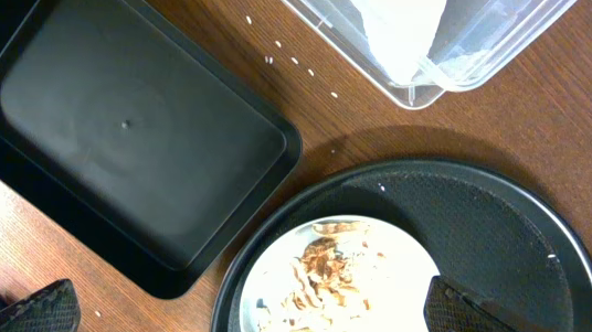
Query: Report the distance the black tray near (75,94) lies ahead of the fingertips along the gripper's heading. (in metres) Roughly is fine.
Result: 0.25 metres
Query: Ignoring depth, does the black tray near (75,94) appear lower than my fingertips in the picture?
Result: no
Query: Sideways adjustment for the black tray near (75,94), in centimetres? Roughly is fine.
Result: 16 centimetres to the left
